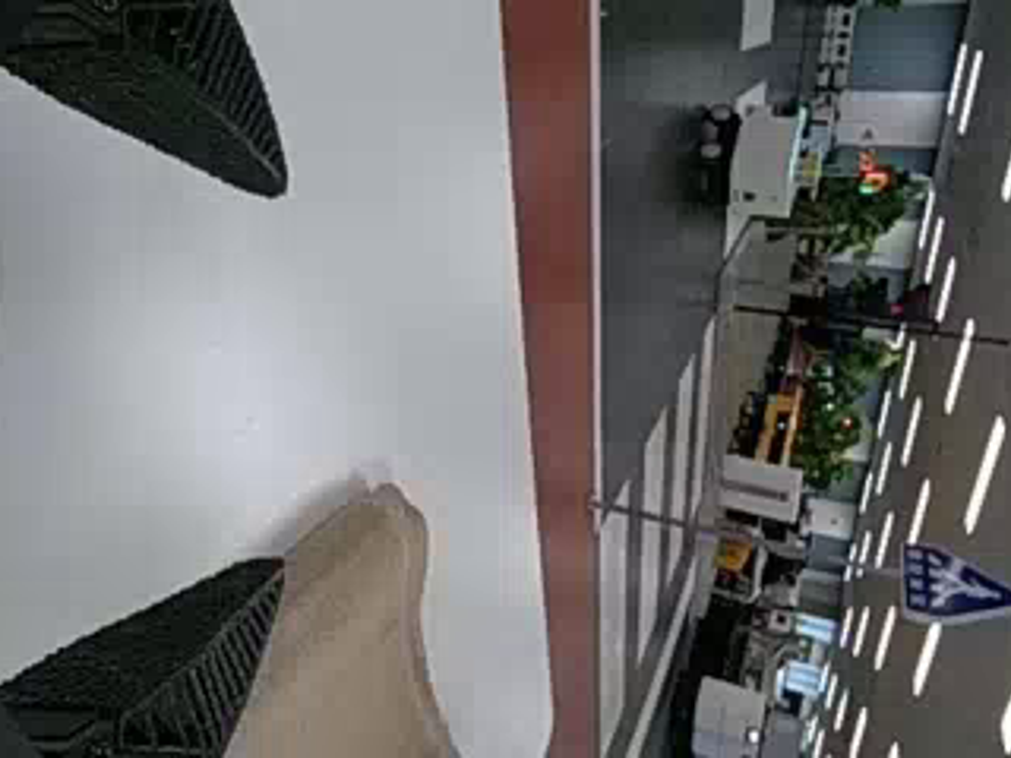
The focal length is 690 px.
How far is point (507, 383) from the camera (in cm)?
54.1
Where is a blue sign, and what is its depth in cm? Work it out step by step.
Position in the image: (955, 595)
Endpoints: (905, 584), (1003, 584)
Span in pixels = 1003 − 905 = 98 px
Real span ≈ 41.4 cm
Distance from the camera = focal length × real span / span in pixels = 690 × 41.4 / 98 = 291.5 cm
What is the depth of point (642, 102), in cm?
362.4
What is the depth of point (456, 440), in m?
0.485
